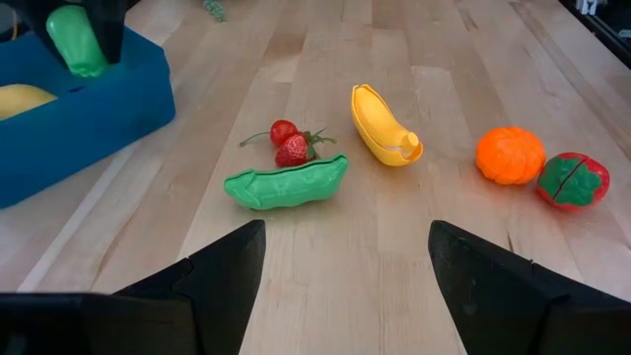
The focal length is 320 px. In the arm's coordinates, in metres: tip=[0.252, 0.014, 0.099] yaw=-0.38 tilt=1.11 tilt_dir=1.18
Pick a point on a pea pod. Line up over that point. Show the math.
Pea pod: at (283, 187)
Where the gripper would land: (332, 338)
Offset right in the picture ≈ -0.034 m
Offset up in the picture ≈ 0.092 m
Picture right, in the arm's axes = (cos(yaw), sin(yaw)) = (cos(-0.38), sin(-0.38)) = (0.929, -0.371)
Picture up, in the arm's axes = (-sin(yaw), cos(yaw)) = (0.371, 0.929)
Move = offset right × picture right + offset up × picture up = -0.034 × (0.929, -0.371) + 0.092 × (0.371, 0.929) = (0.003, 0.098) m
New position = tip + move = (0.252, 0.014) + (0.003, 0.098) = (0.255, 0.112) m
Distance to move = √(0.003² + 0.098²) = 0.098 m
Lined up already (within 0.02 m)? 0.098 ≥ 0.02, so no
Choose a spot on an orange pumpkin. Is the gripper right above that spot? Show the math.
Orange pumpkin: at (511, 152)
Where the gripper would land: (332, 338)
Offset right in the picture ≈ 0.141 m
Offset up in the picture ≈ 0.124 m
Picture right, in the arm's axes = (cos(yaw), sin(yaw)) = (cos(-0.38), sin(-0.38)) = (0.929, -0.371)
Picture up, in the arm's axes = (-sin(yaw), cos(yaw)) = (0.371, 0.929)
Move = offset right × picture right + offset up × picture up = 0.141 × (0.929, -0.371) + 0.124 × (0.371, 0.929) = (0.177, 0.063) m
New position = tip + move = (0.252, 0.014) + (0.177, 0.063) = (0.429, 0.077) m
Distance to move = √(0.177² + 0.063²) = 0.188 m
Lined up (within 0.02 m)? 0.188 ≥ 0.02, so no
